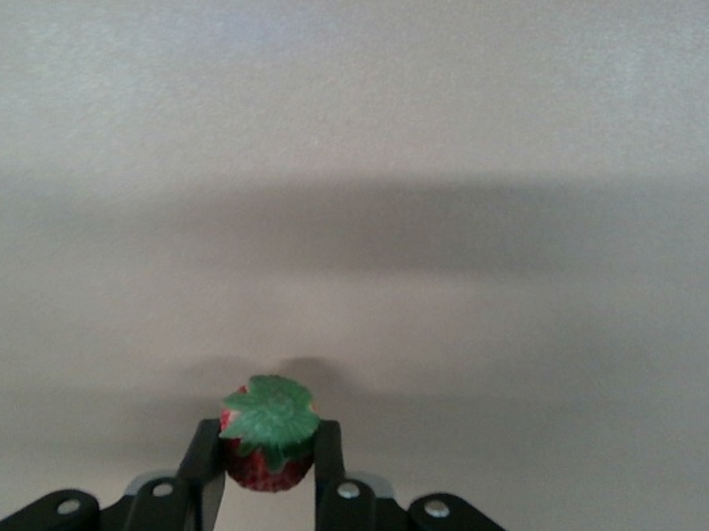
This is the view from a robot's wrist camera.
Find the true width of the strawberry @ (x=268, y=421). 2.5 centimetres
